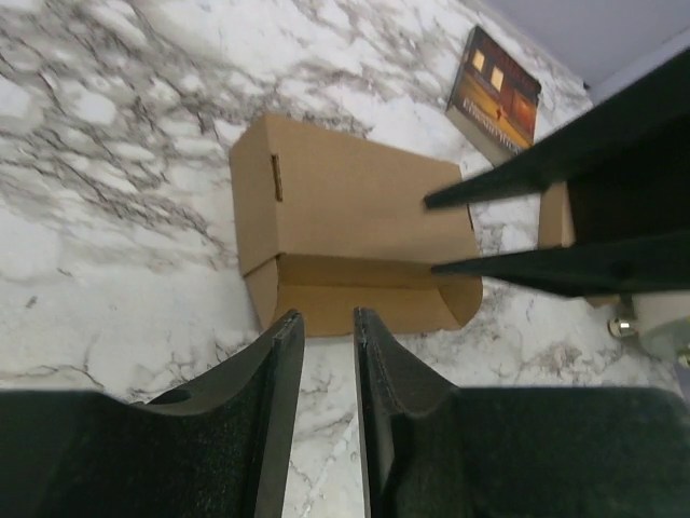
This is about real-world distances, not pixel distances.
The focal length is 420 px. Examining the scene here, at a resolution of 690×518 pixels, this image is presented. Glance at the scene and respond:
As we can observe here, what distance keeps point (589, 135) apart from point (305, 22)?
304 mm

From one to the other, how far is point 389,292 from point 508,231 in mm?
219

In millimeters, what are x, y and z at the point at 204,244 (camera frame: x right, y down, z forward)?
(-89, -12, 260)

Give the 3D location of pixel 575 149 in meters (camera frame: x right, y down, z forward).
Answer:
(0.088, -0.045, 0.163)

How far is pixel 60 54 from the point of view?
0.789 feet

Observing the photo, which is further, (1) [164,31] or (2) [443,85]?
(2) [443,85]

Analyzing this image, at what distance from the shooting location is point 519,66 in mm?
588

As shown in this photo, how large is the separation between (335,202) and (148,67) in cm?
15.2

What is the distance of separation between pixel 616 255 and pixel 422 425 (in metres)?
0.147

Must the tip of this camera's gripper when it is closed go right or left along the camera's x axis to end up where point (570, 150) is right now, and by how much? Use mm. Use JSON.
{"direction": "right", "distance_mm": 94}

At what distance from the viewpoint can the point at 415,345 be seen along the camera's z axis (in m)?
0.341

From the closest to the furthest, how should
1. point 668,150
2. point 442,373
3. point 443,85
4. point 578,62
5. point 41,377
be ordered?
1. point 668,150
2. point 41,377
3. point 442,373
4. point 443,85
5. point 578,62

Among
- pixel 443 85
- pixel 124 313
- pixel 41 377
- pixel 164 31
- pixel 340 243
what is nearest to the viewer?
pixel 41 377

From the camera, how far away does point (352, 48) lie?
40.5cm

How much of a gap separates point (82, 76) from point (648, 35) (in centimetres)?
90.2

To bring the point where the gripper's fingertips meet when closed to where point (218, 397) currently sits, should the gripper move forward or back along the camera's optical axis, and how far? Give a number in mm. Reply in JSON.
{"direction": "back", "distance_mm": 76}

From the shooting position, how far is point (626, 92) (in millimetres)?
148

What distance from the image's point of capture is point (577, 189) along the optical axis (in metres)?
0.200

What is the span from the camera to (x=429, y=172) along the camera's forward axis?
329mm

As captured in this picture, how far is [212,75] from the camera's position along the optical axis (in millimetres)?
300

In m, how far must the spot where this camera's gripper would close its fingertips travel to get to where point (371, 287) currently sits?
0.173

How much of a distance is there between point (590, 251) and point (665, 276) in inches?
1.02

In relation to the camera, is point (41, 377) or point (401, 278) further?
point (401, 278)

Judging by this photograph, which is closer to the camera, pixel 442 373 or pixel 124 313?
pixel 124 313

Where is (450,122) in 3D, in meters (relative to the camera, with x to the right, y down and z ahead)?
(0.113, -0.159, 0.473)

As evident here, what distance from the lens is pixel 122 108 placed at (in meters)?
0.253

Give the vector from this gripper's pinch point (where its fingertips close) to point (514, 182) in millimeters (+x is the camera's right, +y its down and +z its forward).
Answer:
(78, -53, 30)
